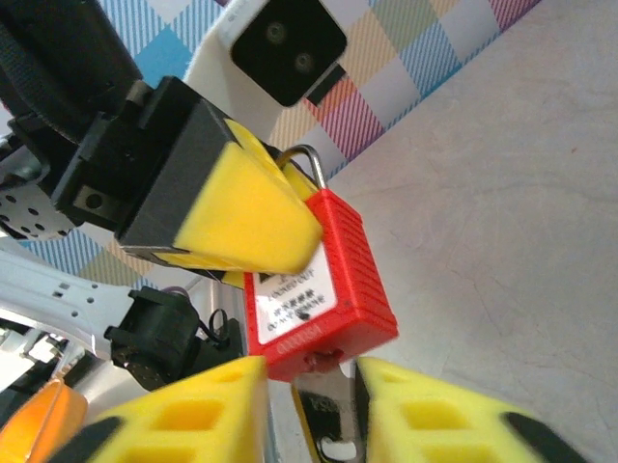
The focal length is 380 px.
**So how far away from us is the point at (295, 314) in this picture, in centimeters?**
about 10.0 centimeters

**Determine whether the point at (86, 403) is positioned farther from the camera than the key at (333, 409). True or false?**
true

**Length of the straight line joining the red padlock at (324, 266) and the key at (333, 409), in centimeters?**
about 3.6 centimeters

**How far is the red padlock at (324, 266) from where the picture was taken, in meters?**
about 0.101 meters

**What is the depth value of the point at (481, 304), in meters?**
about 0.314 meters

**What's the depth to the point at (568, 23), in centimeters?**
about 51.2 centimeters

